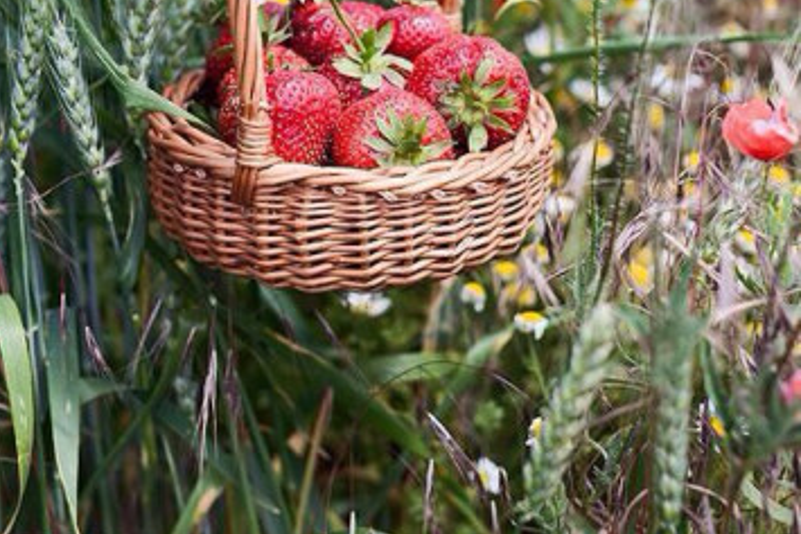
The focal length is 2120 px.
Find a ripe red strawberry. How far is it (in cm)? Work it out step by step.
Position in the image: (289, 113)
Edges: (219, 107), (337, 118)
Size in pixels = sqrt((337 - 219)^2 + (118 - 107)^2) = 119 px
Real size ≈ 5.0 cm
Distance = focal length * real size / size in pixels = 2120 * 5.0 / 119 = 89.1 cm
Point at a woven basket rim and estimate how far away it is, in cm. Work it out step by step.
Position in the image: (350, 176)
Edges: (152, 140), (531, 158)
Size in pixels = sqrt((531 - 152)^2 + (158 - 140)^2) = 379 px
Real size ≈ 15.6 cm
Distance = focal length * real size / size in pixels = 2120 * 15.6 / 379 = 87.3 cm
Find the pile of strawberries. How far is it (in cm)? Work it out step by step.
Position in the image: (373, 84)
Edges: (206, 70), (529, 95)
Size in pixels = sqrt((529 - 206)^2 + (95 - 70)^2) = 324 px
Real size ≈ 14.1 cm
Distance = focal length * real size / size in pixels = 2120 * 14.1 / 324 = 92.3 cm
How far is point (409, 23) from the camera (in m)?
0.959
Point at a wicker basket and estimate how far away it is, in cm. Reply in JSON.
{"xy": [335, 199], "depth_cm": 85.6}
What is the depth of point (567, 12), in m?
1.213
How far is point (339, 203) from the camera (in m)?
0.855
